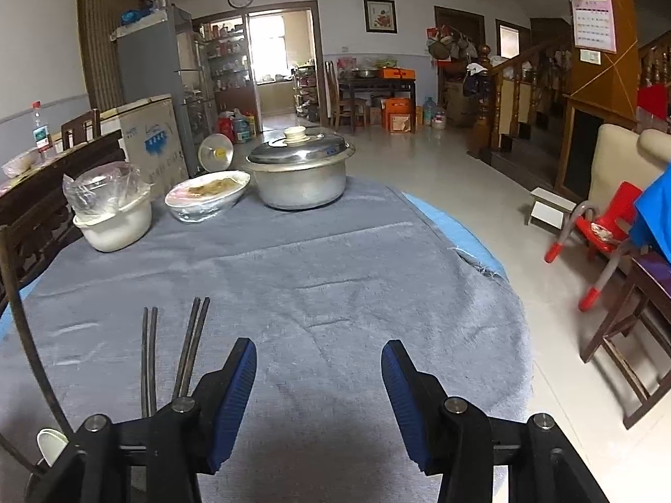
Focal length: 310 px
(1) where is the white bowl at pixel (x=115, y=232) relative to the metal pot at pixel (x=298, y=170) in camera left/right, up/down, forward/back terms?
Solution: Left by 13.9 inches; down by 4.0 inches; back by 0.7 inches.
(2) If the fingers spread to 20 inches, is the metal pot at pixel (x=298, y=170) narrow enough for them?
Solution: Yes.
